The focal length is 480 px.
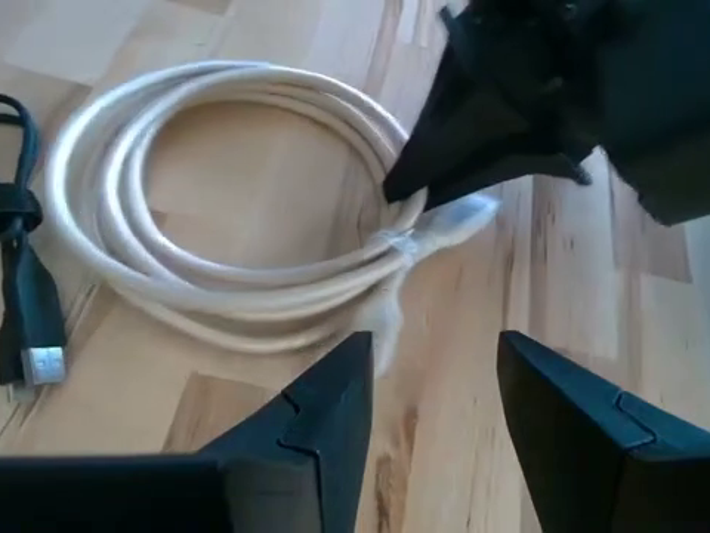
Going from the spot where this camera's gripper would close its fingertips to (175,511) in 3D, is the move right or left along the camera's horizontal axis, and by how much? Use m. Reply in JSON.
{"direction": "left", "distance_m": 0.033}

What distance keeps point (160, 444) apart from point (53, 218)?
0.316ft

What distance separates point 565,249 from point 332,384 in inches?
7.31

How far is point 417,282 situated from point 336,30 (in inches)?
6.35

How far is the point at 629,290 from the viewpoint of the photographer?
220 millimetres

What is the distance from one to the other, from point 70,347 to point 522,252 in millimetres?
191

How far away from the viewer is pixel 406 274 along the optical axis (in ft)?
0.688

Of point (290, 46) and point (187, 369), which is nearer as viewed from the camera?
point (187, 369)

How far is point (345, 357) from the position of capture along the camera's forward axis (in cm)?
8.9

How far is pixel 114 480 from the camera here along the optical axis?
36 millimetres

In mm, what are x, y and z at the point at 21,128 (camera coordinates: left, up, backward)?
(146, 61, -222)

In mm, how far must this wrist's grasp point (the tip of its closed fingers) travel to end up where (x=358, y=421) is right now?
33

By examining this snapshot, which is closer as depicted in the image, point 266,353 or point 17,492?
point 17,492

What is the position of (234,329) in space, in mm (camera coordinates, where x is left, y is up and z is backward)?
(46, -25, -191)

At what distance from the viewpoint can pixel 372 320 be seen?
0.198 m

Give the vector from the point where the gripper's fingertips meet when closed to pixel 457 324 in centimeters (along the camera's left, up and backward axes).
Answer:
(-2.4, -0.6, -9.5)

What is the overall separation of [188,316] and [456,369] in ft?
0.353

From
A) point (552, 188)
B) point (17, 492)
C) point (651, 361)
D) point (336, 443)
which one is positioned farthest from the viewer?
point (552, 188)

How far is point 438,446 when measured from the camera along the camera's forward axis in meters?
0.179

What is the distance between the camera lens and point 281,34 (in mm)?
268

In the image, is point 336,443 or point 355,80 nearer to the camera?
point 336,443

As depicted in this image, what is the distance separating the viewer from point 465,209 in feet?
0.732

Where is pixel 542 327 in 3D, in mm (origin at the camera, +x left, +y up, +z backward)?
(-84, -27, -206)

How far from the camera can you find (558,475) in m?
0.073

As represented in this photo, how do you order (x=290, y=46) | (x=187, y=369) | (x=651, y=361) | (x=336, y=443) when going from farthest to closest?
(x=290, y=46) > (x=651, y=361) > (x=187, y=369) > (x=336, y=443)

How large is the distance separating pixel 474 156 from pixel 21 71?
21.2 cm

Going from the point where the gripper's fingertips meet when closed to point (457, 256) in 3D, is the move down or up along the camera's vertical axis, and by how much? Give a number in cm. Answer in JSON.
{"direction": "up", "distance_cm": 2.3}
